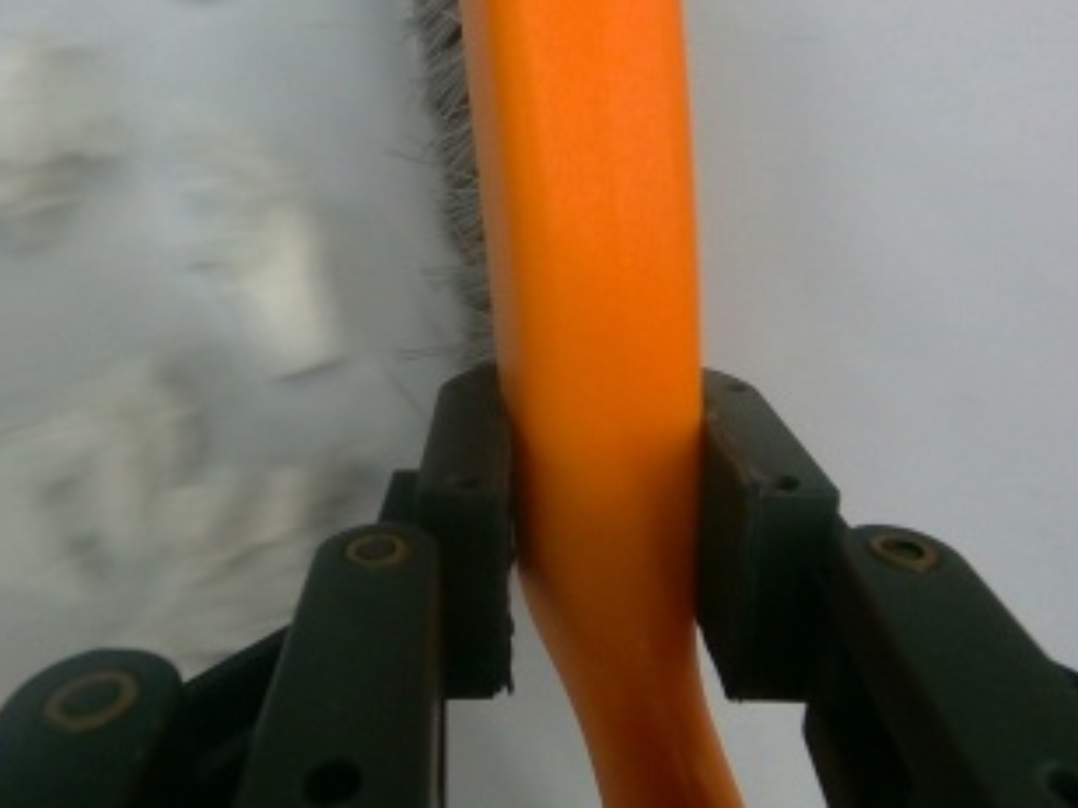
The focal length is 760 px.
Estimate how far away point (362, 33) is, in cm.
16.3
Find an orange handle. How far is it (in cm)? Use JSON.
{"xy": [572, 43], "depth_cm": 7.8}
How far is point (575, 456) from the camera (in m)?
0.086
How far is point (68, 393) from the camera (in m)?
0.150
